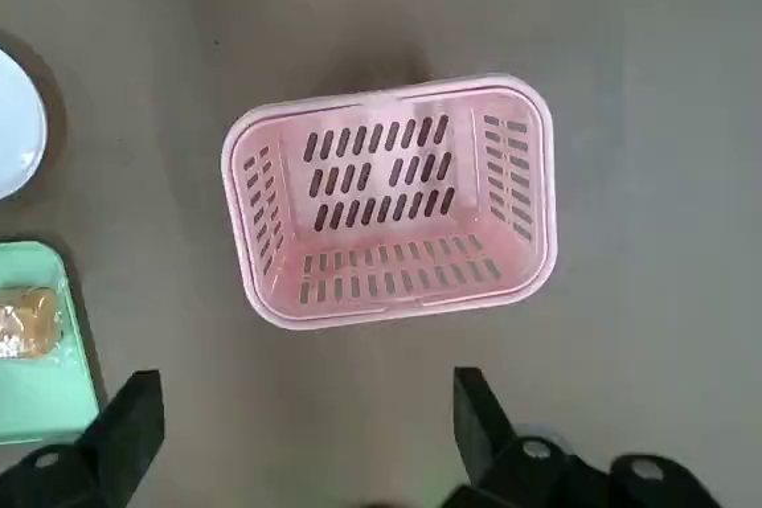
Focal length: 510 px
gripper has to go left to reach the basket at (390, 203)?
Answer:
No.
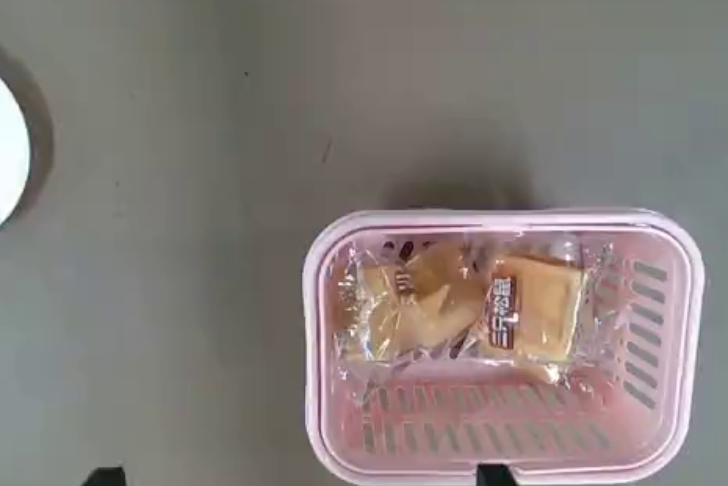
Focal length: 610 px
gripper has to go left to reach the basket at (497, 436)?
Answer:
No.
